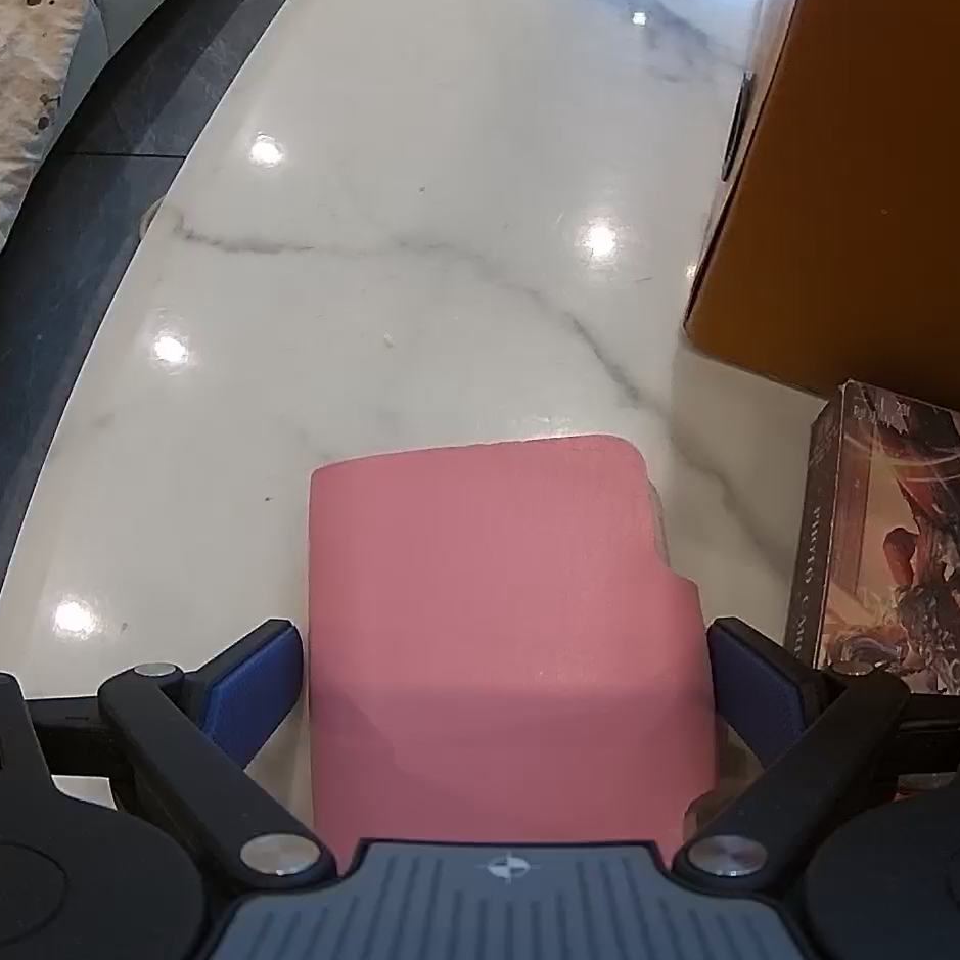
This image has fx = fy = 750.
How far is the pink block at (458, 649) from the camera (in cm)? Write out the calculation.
Physical size ~ 7.2 cm
Edge pixels: (309, 651), (704, 646)
Size in pixels = sqrt((704 - 309)**2 + (651 - 646)**2) = 395 px
Distance from the camera = focal length * physical size / size in pixels = 750 * 7.2 / 395 = 13.7 cm
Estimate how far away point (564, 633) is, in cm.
12.9
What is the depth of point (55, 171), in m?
0.697
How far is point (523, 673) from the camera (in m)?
0.126
